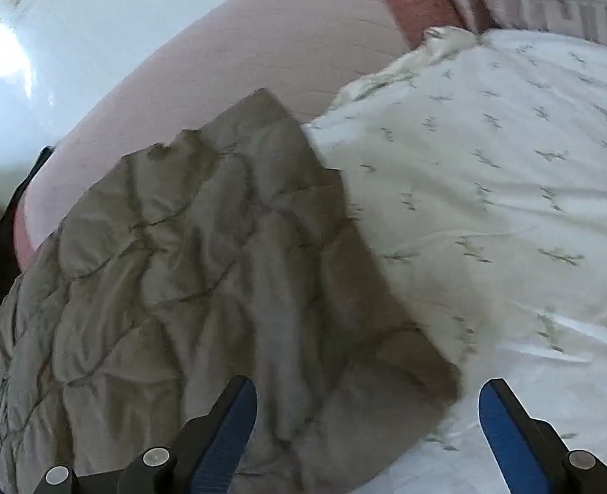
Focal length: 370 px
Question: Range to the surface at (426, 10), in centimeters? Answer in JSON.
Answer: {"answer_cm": 41.1}

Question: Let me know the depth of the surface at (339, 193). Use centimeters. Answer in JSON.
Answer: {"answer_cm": 20.1}

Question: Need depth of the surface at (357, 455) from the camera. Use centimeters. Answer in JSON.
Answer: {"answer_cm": 13.3}

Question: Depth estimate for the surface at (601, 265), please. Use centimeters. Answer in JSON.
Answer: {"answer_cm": 15.7}

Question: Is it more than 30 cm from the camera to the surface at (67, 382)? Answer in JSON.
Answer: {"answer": false}

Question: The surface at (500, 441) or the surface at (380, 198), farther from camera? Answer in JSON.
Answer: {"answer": "surface at (380, 198)"}

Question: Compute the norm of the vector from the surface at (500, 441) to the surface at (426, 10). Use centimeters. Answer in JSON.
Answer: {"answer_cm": 51.0}

